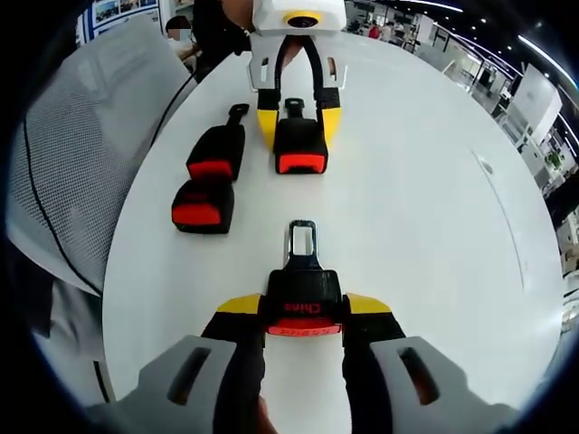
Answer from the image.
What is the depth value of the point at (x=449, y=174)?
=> 21.8 cm.
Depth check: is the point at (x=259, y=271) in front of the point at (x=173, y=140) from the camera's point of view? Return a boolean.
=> True
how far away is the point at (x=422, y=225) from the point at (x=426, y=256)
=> 3.5 cm.
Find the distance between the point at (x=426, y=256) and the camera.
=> 15.6 cm.
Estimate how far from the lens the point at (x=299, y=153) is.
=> 17.2 cm.
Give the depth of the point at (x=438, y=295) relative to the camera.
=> 13.6 cm.
